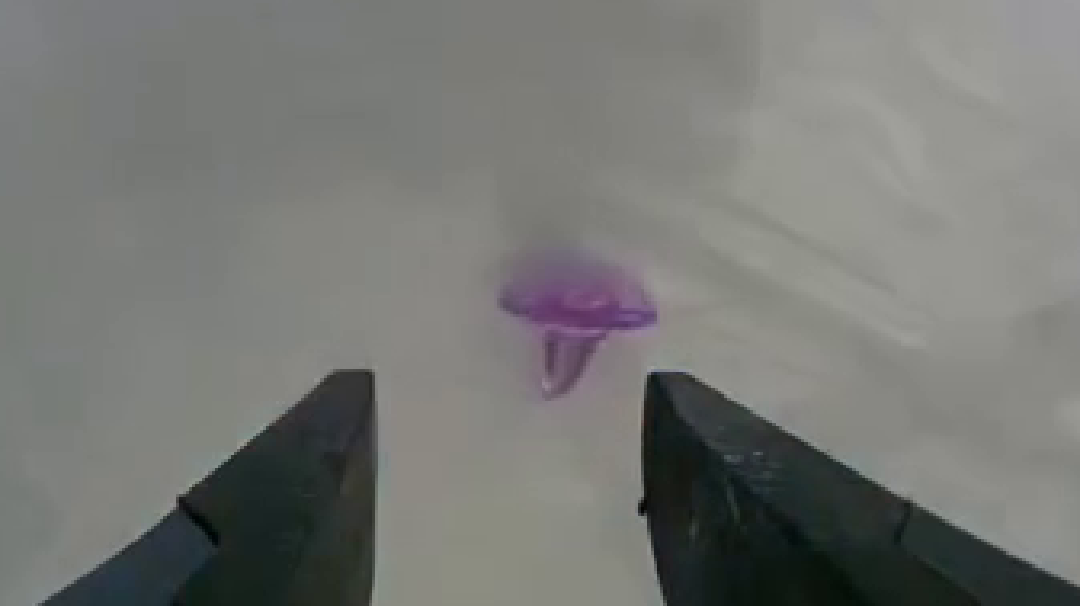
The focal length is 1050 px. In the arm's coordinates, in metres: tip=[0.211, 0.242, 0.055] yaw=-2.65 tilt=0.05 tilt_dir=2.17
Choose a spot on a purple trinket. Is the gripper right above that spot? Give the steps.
Purple trinket: at (562, 309)
Where the gripper would land: (503, 226)
Offset right in the image ≈ 0.010 m
Offset up in the image ≈ -0.015 m
Image right, in the arm's axes = (cos(yaw), sin(yaw)) = (cos(-2.65), sin(-2.65)) = (-0.882, -0.472)
Image up, in the arm's axes = (-sin(yaw), cos(yaw)) = (0.472, -0.882)
Move = offset right × image right + offset up × image up = 0.010 × (-0.882, -0.472) + (-0.015) × (0.472, -0.882) = (-0.016, 0.009) m
Target = tip + move = (0.211, 0.242) + (-0.016, 0.009) = (0.195, 0.251) m
Length of the move = √((-0.016)² + 0.009²) = 0.018 m
Lined up (within 0.02 m)? 0.018 < 0.02, so yes
